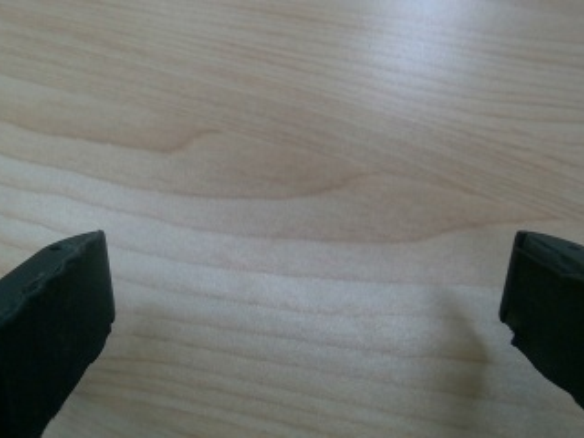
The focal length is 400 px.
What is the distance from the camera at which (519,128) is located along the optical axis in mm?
137

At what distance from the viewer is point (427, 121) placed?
0.449 feet

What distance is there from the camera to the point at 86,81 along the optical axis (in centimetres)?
13.9

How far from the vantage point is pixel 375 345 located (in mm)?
103

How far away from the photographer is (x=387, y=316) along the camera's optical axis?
0.107 metres

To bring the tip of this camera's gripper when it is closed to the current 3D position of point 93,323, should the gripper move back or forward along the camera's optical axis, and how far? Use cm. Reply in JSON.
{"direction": "back", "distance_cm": 3.6}

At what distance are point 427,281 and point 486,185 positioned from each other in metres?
0.039

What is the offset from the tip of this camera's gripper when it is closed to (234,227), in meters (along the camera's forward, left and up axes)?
(0.004, 0.020, 0.004)

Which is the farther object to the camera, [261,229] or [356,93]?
[356,93]

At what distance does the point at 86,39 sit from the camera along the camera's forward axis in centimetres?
14.9

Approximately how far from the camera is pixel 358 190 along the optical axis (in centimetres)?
12.4

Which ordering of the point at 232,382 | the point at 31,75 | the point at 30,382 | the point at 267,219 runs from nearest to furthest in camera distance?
the point at 30,382, the point at 232,382, the point at 267,219, the point at 31,75

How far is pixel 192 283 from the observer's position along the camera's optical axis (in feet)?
0.355

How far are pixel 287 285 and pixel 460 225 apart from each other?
5.5cm

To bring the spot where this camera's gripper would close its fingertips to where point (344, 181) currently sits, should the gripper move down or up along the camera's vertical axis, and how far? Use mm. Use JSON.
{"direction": "up", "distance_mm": 18}

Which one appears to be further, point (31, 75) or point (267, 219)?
point (31, 75)

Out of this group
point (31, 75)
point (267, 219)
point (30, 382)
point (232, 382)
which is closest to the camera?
point (30, 382)

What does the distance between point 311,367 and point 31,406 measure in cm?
6.1

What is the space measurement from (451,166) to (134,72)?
0.379 feet

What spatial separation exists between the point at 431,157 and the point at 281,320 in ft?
0.233

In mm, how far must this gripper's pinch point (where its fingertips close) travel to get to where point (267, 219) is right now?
13

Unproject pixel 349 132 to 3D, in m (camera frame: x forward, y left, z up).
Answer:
(0.134, -0.019, 0.029)

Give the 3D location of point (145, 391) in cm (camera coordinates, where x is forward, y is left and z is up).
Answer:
(9.6, 3.6, -4.3)

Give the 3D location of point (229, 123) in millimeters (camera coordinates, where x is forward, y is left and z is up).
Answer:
(133, 21, 32)

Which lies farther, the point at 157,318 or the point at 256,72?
the point at 256,72

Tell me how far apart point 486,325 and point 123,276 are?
9.9cm

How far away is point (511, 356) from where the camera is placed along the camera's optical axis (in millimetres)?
104
